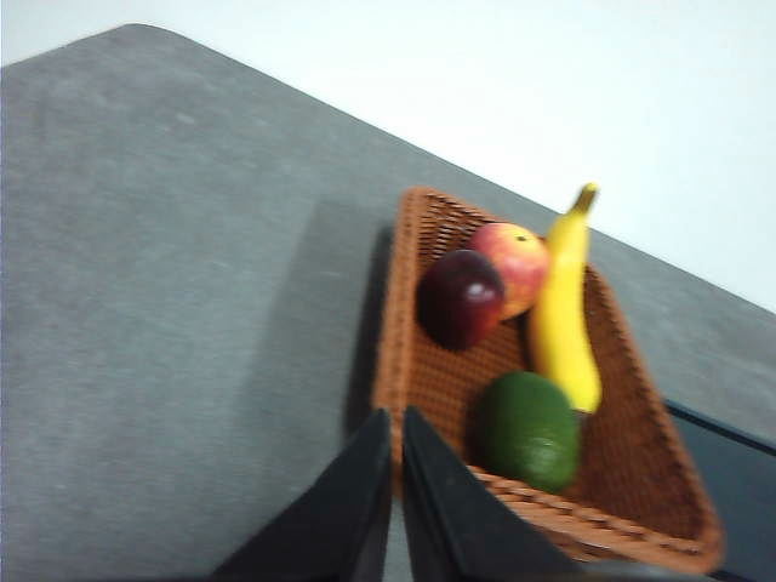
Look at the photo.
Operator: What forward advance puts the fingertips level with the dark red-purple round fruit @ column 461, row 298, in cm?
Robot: 22.9 cm
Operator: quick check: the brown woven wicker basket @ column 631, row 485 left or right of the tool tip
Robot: right
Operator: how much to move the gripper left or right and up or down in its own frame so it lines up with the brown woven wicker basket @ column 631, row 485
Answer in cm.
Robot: right: 13.8 cm / down: 15.2 cm
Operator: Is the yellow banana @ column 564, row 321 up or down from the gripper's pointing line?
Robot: down
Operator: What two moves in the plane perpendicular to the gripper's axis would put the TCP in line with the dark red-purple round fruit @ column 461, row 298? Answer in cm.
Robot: right: 4.1 cm / down: 5.9 cm
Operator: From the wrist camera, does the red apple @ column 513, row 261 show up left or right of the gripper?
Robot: right
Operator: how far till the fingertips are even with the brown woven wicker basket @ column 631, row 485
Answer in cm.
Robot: 16.2 cm
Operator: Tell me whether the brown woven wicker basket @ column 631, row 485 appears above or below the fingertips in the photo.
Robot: below
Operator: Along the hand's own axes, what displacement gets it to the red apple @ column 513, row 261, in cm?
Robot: right: 8.4 cm / down: 4.8 cm / forward: 27.8 cm
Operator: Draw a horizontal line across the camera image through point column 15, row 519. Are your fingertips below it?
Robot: no
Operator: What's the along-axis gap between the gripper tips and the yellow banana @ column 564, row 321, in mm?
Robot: 264 mm
